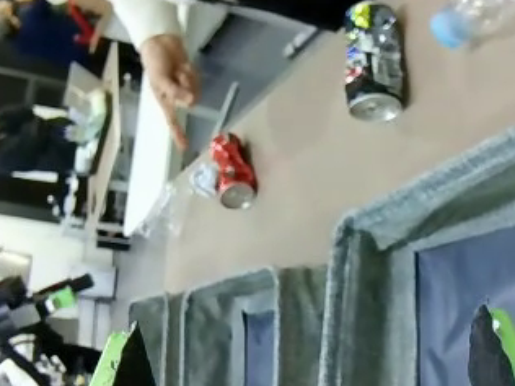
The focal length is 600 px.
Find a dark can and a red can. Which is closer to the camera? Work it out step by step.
Dark can: pixel (375, 75), depth ≈ 54.4 cm
Red can: pixel (237, 179), depth ≈ 85.9 cm
Comparison: 54.4 < 85.9
Closer to the camera: dark can
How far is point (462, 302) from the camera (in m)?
0.436
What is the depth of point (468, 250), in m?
0.438
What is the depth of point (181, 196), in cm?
121.8
